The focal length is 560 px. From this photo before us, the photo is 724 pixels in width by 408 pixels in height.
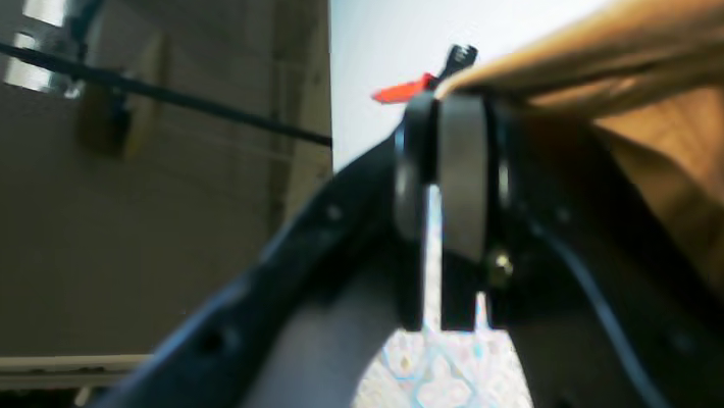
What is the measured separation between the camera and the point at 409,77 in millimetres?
859

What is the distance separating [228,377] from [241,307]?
0.011 metres

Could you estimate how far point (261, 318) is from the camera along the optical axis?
6.9 cm

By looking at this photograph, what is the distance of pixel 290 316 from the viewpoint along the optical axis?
7.0 cm

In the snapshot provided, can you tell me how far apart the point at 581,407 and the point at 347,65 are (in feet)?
3.306

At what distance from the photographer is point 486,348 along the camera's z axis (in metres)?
0.620

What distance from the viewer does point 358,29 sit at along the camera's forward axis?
3.376ft

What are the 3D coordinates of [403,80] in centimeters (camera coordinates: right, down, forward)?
(6.7, -19.7, 86.9)

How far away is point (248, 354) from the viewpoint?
0.065 m

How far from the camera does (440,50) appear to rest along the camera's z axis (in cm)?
80.7

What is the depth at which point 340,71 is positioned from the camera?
1.053 m

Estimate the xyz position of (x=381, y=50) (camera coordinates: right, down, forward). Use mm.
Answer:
(36, -263, 942)

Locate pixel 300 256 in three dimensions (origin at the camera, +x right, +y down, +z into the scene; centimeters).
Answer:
(-0.8, 0.7, 7.9)

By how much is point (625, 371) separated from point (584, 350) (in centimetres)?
1.0

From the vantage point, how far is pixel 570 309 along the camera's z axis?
71mm

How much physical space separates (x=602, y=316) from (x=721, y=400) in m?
0.015
